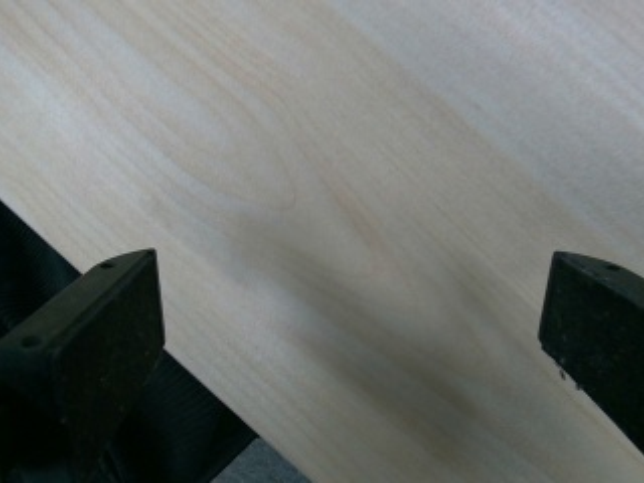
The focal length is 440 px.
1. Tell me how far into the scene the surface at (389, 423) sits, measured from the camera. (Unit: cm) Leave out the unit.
13.4
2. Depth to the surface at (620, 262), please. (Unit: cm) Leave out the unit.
11.9
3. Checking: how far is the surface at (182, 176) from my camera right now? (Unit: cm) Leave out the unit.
13.2
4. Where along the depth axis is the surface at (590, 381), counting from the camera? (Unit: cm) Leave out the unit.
8.1
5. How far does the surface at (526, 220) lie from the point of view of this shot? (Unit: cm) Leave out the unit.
12.1
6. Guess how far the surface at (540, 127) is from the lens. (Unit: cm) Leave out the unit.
11.7
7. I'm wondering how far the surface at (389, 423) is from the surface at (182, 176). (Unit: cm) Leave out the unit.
9.8
